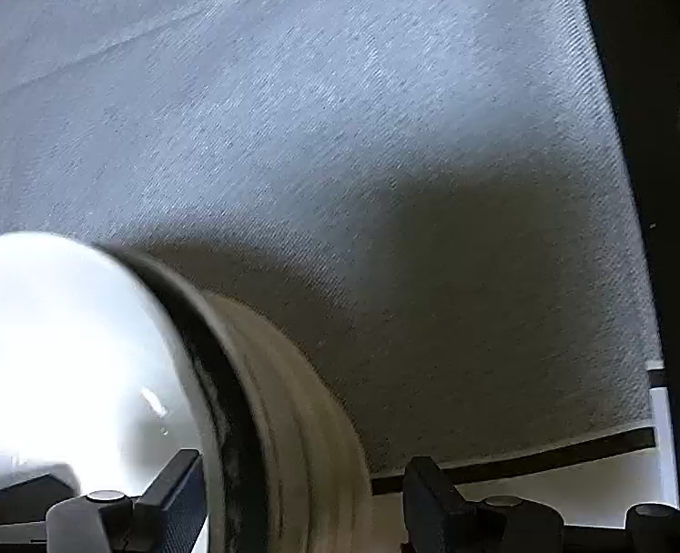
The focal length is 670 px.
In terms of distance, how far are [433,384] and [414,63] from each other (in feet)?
0.38

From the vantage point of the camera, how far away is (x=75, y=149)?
27.7 centimetres

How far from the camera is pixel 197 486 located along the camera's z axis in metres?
0.11

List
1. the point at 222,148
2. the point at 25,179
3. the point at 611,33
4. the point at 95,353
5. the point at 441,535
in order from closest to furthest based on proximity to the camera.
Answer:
the point at 441,535 < the point at 95,353 < the point at 611,33 < the point at 222,148 < the point at 25,179

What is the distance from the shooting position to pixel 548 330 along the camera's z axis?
0.17 metres

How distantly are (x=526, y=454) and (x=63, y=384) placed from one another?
0.12 m

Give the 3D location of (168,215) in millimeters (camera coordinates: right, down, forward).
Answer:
(-64, -23, 247)

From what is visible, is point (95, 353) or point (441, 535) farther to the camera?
point (95, 353)

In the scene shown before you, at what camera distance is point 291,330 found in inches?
8.42

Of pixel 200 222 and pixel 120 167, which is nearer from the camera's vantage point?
pixel 200 222

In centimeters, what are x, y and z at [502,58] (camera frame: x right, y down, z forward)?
(5.4, -7.2, 21.2)

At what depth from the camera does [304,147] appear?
0.24 metres

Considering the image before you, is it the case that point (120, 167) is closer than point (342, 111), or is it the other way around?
point (342, 111)

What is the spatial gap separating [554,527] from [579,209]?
111 mm

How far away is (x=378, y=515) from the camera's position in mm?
183

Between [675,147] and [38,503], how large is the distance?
211 millimetres

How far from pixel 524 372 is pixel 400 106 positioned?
0.10m

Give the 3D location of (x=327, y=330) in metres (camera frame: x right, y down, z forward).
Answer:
(-0.004, 0.017, 0.210)

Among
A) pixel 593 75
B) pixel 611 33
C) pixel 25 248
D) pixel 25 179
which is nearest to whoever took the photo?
pixel 25 248

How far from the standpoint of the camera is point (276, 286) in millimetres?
221

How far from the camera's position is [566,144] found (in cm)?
18.4

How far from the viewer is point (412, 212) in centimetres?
21.4

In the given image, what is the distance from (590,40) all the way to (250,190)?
0.417ft
